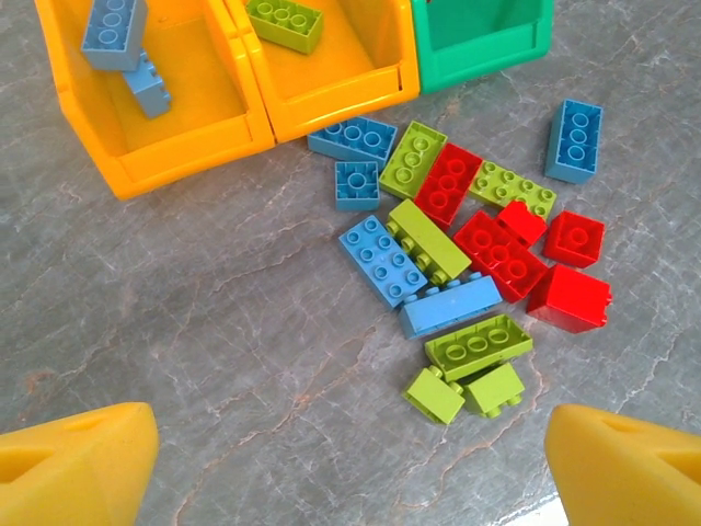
When the orange bin at (165, 164) is dragged toward the photo's centre, which side of it trails, right or left?
Left.

Would the part of the orange bin at (165, 164) be in the half of this photo touching the neighbouring image if the neighbour went on the right?
No.

